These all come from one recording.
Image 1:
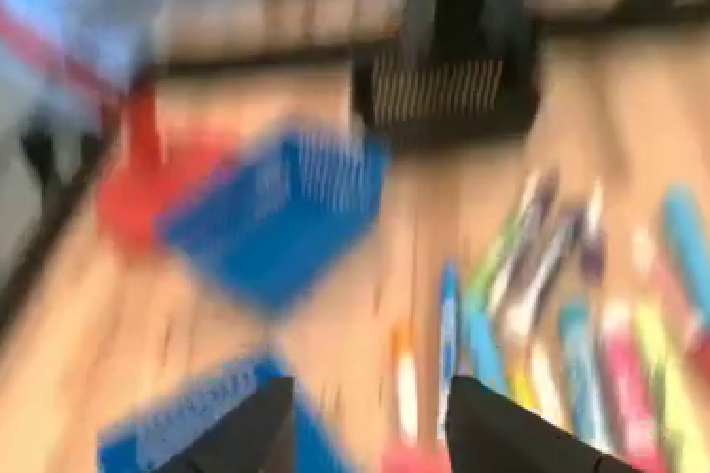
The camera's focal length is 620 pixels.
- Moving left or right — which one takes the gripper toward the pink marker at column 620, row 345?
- Right.
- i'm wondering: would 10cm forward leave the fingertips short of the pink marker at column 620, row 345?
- Yes.
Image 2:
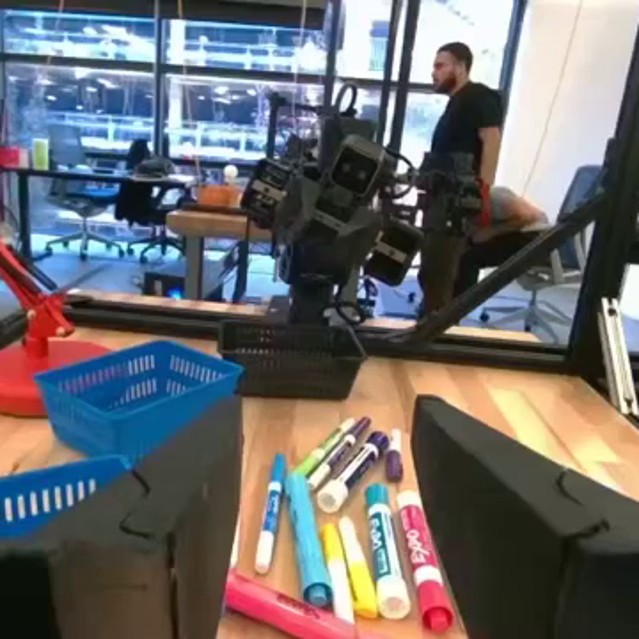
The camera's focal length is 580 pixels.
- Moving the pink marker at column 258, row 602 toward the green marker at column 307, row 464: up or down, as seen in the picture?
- Up.
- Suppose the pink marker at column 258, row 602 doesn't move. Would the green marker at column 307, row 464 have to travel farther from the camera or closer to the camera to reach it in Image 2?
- Closer.
